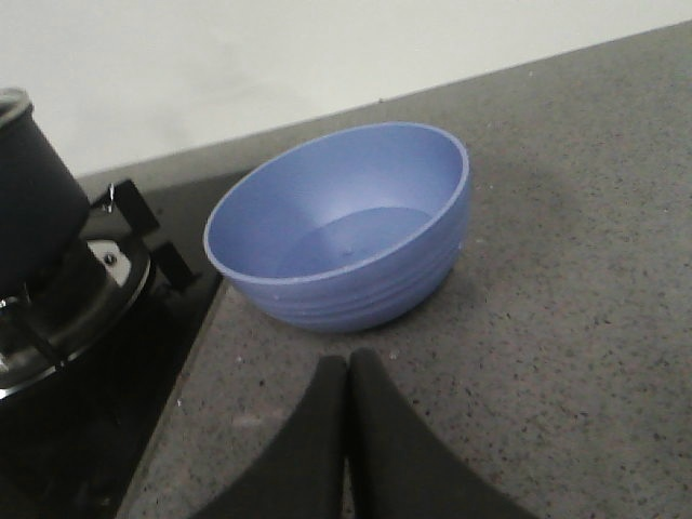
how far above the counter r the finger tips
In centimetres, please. Around 11.7 cm.
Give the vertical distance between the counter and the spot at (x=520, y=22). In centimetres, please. Around 3.1 cm.
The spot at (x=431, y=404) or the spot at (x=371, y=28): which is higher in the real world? The spot at (x=371, y=28).
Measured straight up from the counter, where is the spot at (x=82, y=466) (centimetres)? Around 0.0 cm.
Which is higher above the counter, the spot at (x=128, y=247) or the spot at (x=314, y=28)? The spot at (x=314, y=28).
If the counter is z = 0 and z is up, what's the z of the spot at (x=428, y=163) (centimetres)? Around 5.4 cm.
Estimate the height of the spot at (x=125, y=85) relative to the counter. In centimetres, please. Around 8.3 cm.
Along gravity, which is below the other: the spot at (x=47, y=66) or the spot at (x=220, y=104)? The spot at (x=220, y=104).
